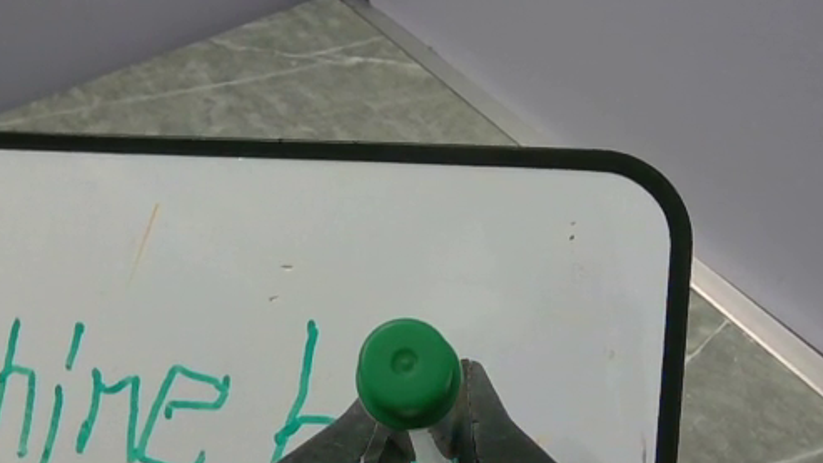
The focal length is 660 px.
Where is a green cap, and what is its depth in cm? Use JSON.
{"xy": [406, 366], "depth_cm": 9.6}
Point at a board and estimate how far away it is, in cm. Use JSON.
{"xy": [147, 310], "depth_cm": 20.4}
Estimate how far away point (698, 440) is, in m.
0.336
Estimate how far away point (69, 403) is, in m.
0.208
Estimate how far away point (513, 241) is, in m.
0.187
